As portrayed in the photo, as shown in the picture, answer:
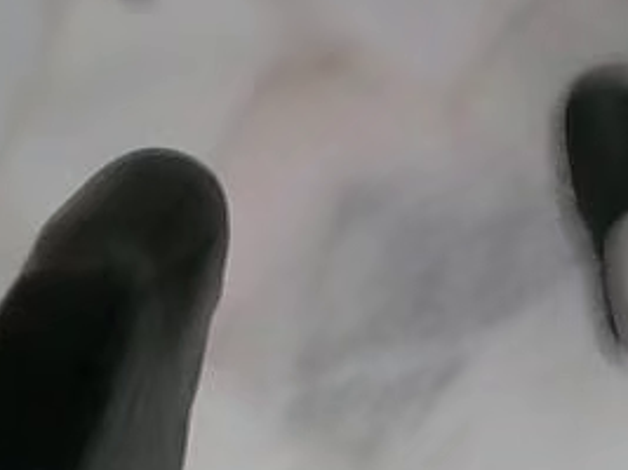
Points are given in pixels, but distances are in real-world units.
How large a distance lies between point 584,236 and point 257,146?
0.223 m

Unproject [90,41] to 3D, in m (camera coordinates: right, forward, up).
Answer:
(-0.149, 0.649, 0.131)

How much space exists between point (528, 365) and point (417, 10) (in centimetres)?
24.4

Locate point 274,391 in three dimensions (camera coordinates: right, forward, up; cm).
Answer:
(-2.5, 67.1, -10.7)

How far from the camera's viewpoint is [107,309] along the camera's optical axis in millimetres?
74

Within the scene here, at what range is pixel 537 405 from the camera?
2.067ft

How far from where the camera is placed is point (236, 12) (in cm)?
62.3

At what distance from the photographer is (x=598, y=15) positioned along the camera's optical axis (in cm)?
57.4

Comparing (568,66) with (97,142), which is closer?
(568,66)

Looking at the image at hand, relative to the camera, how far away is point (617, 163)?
579 mm

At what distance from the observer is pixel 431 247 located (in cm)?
62.6

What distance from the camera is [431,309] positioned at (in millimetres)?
634

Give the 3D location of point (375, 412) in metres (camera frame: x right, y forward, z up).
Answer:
(0.044, 0.657, -0.120)

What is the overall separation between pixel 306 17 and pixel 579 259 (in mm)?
237

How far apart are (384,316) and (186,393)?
0.553 metres

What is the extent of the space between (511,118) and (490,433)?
213 millimetres

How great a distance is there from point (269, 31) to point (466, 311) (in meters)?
0.226

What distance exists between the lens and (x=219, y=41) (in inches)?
24.79

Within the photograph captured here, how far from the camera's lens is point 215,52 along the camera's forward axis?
0.632m
